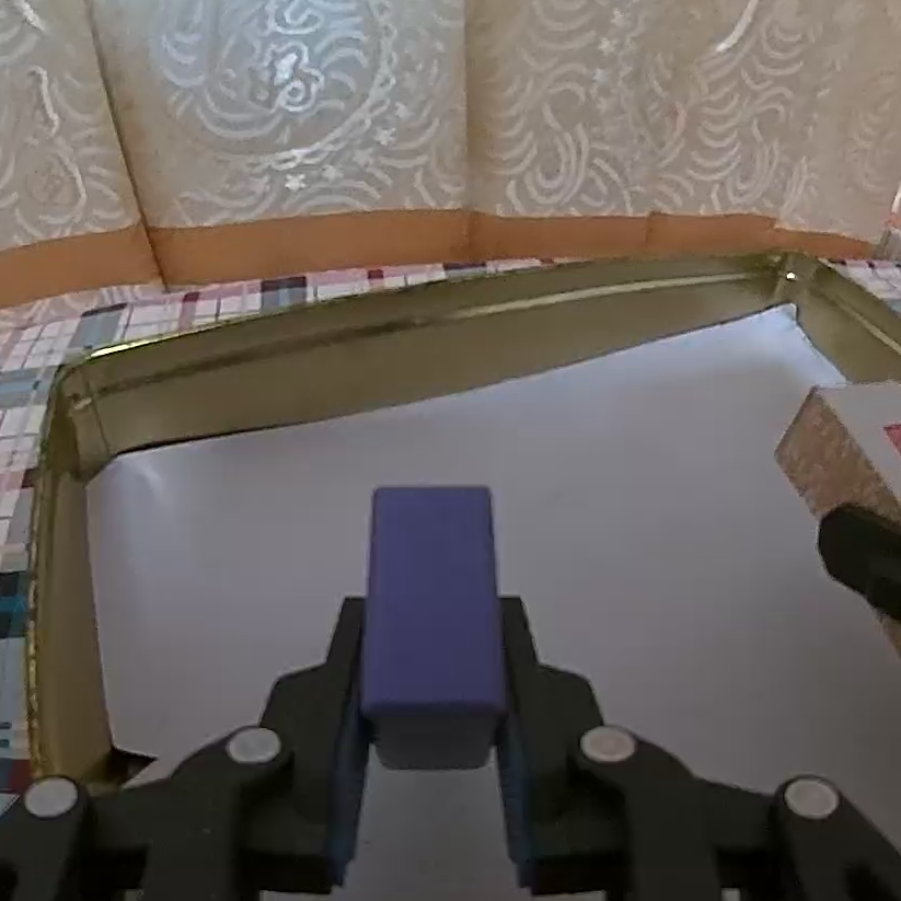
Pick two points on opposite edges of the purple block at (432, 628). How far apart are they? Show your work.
Real size ≈ 1.9 cm
Endpoints: (365, 628), (499, 628)
Size in the image = 499 − 365 = 134 px
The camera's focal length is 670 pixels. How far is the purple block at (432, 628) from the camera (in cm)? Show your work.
Distance from the camera = focal length × real size ÷ size in the image = 670 × 1.9 ÷ 134 = 9.5 cm
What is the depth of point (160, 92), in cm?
22.9
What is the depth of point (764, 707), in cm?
14.3
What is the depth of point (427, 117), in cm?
26.0
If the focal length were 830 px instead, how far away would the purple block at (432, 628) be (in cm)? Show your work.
Distance from the camera = focal length × real size ÷ size in the image = 830 × 1.9 ÷ 134 = 11.8 cm
